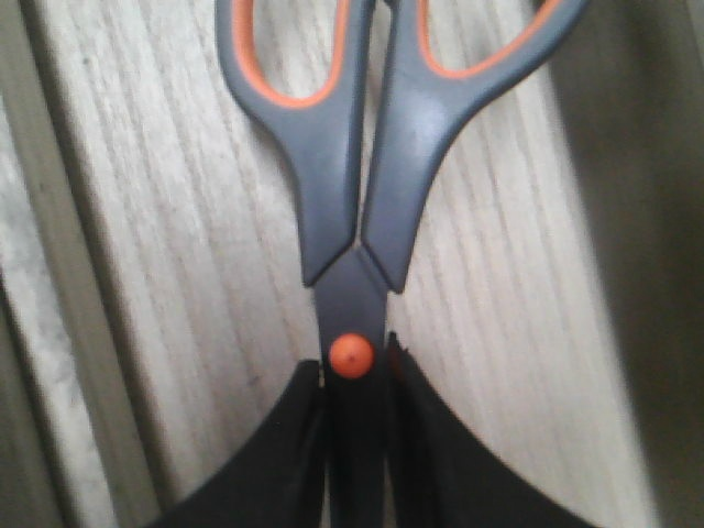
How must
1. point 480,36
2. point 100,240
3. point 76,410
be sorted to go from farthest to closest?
1. point 480,36
2. point 100,240
3. point 76,410

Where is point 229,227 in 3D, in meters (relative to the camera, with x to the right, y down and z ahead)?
(-0.033, -0.007, 0.150)

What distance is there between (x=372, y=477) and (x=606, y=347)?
0.104 m

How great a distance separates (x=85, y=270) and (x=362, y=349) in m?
0.070

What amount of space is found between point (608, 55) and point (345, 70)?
0.120m

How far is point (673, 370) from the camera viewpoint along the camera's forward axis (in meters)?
0.187

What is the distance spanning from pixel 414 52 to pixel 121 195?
0.274 ft

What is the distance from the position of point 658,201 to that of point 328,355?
0.139 metres

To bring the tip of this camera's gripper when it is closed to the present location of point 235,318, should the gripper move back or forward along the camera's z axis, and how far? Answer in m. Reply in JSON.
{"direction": "forward", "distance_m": 0.033}

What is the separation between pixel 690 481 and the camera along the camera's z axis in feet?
0.613

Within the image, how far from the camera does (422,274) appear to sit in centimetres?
16.5

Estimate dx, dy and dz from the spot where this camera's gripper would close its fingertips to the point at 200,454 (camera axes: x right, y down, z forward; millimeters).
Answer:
(-42, 22, 28)

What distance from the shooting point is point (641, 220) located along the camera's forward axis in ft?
0.611

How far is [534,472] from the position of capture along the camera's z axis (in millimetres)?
172

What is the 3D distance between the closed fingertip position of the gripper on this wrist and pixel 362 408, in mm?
4

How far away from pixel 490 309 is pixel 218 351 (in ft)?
0.274

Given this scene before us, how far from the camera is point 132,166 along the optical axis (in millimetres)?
143

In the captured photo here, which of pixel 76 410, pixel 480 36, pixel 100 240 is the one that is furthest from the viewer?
pixel 480 36

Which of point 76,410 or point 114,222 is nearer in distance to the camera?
point 76,410

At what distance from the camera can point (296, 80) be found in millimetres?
154

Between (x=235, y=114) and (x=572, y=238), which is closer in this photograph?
(x=235, y=114)

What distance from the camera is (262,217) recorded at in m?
0.153

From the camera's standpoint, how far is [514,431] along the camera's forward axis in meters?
0.171

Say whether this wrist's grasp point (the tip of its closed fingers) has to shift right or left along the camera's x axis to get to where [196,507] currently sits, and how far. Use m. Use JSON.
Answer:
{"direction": "left", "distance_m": 0.021}

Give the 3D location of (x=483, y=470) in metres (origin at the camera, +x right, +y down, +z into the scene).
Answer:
(0.018, 0.029, 0.073)

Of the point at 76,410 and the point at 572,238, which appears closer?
the point at 76,410

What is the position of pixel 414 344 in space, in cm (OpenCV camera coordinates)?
(2.0, 2.8, 16.3)
